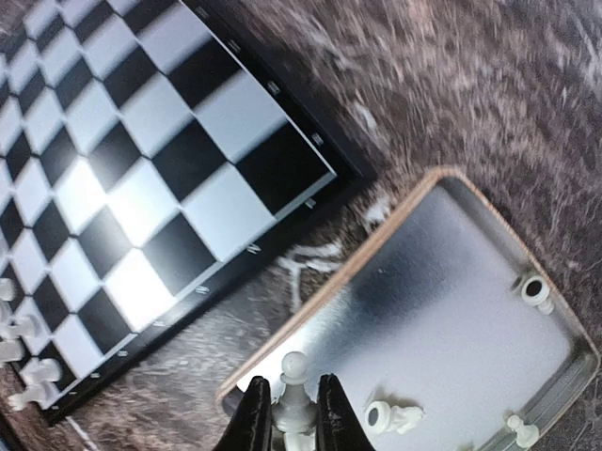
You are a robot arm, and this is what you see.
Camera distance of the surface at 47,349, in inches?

approximately 6.2 inches

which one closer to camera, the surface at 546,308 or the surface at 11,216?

the surface at 546,308

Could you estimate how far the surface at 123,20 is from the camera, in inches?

approximately 5.7 inches

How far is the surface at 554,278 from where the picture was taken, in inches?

approximately 5.4 inches

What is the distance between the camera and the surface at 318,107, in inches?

approximately 5.3 inches

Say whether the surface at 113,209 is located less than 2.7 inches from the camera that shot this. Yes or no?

no

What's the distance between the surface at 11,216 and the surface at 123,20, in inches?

approximately 5.7 inches

